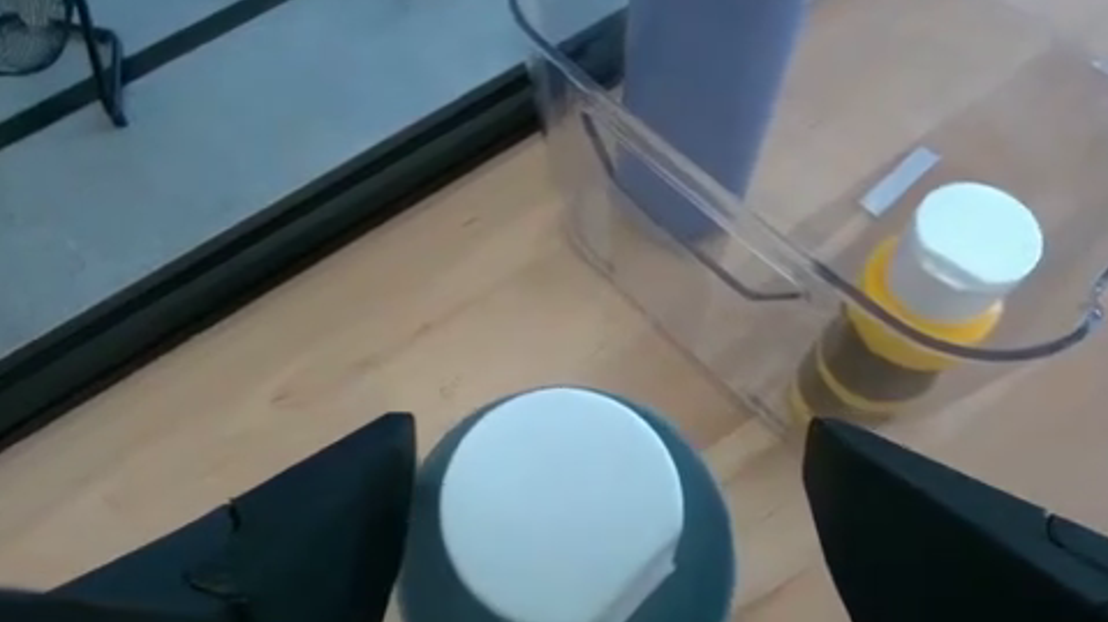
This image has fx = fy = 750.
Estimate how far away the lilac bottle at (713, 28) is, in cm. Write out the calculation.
Physical size ≈ 4.7 cm
Edge pixels: (630, 10), (793, 46)
Apparent size = √((793 - 630)² + (46 - 10)²) = 167 px
Depth = focal length × physical size / apparent size = 750 × 4.7 / 167 = 21.1 cm
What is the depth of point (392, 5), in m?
1.575
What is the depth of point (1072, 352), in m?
0.260
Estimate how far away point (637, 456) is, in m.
0.086
